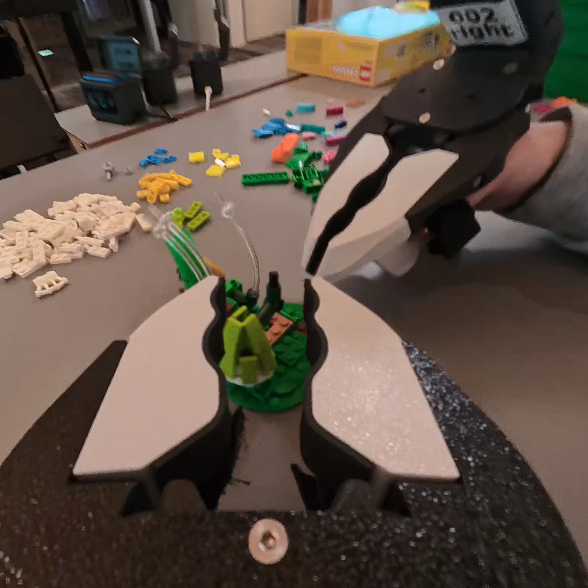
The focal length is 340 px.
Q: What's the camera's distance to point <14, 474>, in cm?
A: 5.5 cm.
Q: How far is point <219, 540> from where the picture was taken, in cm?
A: 4.7 cm.
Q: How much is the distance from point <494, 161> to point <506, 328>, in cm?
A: 10.4 cm.
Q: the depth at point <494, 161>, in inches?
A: 6.8 in.
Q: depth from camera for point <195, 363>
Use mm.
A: 83 mm.
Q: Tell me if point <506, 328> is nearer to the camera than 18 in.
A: Yes.
